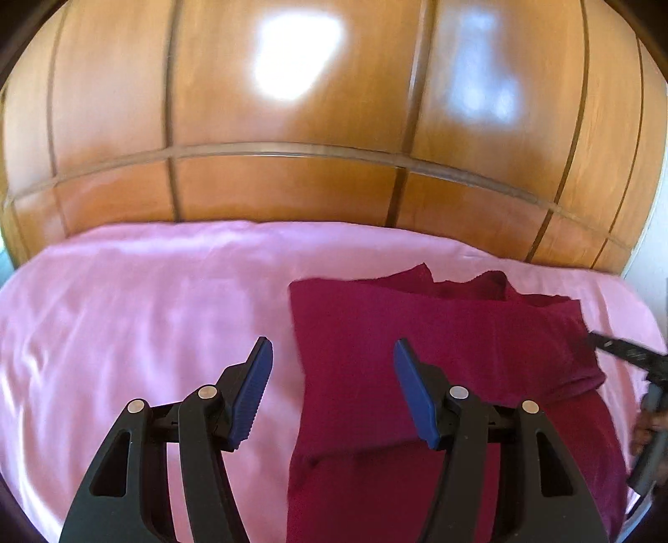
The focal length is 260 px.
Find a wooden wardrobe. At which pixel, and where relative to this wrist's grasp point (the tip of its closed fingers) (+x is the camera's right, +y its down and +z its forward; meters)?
(292, 176), offset (-0.063, -0.190, 0.244)

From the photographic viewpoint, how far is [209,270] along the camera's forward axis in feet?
1.101

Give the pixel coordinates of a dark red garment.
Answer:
(439,359)

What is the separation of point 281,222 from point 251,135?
150 millimetres

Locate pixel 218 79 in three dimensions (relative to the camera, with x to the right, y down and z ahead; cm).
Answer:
(-16.6, -28.3, 26.0)

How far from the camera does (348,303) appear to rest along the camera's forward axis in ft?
0.840

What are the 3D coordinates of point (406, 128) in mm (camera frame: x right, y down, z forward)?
(112, -226, 336)

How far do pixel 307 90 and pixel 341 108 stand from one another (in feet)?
0.188

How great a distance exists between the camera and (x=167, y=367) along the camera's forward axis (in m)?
0.217

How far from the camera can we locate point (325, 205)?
0.415 m

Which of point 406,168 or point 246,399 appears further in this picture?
point 406,168

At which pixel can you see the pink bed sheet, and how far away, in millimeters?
[146,301], 273 millimeters

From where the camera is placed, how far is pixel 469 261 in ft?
1.395

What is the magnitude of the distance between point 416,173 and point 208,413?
0.425m

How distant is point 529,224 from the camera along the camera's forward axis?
452mm

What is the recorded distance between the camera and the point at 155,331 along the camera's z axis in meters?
0.245

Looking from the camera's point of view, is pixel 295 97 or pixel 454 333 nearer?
pixel 454 333

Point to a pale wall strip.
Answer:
(656, 234)

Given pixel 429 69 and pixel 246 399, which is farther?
pixel 429 69

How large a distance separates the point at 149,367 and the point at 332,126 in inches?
15.47

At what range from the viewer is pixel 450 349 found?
22.5 cm
